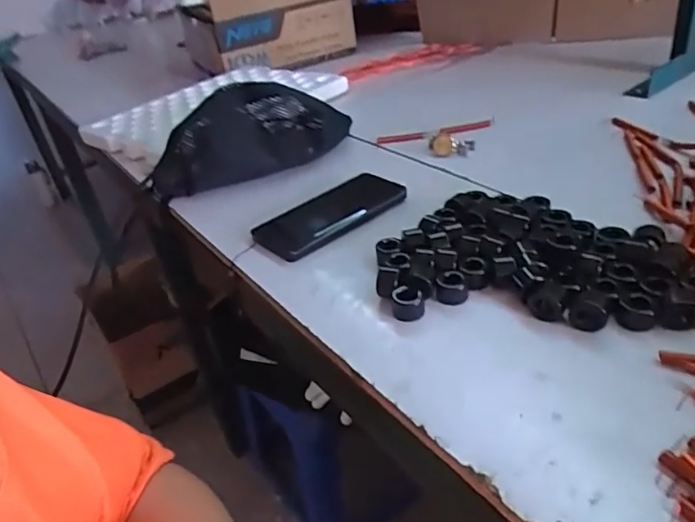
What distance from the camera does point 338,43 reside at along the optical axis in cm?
124.2

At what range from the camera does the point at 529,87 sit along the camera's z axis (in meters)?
0.93

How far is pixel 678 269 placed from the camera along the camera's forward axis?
0.42 m

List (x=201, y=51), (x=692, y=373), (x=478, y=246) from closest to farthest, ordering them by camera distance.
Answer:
1. (x=692, y=373)
2. (x=478, y=246)
3. (x=201, y=51)

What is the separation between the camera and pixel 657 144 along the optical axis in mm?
623

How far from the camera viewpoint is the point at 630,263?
0.43 metres

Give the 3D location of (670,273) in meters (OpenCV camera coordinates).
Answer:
(0.247, 0.010, 0.411)

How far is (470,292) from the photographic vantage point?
0.45 metres

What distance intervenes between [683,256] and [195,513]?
1.325 ft

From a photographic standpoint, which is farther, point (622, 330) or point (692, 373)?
point (622, 330)

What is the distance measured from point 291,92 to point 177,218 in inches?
9.92

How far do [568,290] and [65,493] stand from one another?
353 millimetres

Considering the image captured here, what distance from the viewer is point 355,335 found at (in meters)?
0.42

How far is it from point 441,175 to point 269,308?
0.947 feet

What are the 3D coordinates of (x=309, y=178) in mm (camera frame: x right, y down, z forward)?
(-47, -102, 669)

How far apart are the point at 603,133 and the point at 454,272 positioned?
398mm

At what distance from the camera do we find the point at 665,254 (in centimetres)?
43.0

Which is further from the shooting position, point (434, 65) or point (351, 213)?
point (434, 65)

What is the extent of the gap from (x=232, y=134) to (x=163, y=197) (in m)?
0.12

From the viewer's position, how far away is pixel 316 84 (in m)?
1.03

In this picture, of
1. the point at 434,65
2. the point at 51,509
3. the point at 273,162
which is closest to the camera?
the point at 51,509

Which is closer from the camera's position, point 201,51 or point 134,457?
point 134,457

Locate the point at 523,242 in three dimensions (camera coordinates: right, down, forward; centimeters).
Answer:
(15.0, -1.6, 45.8)
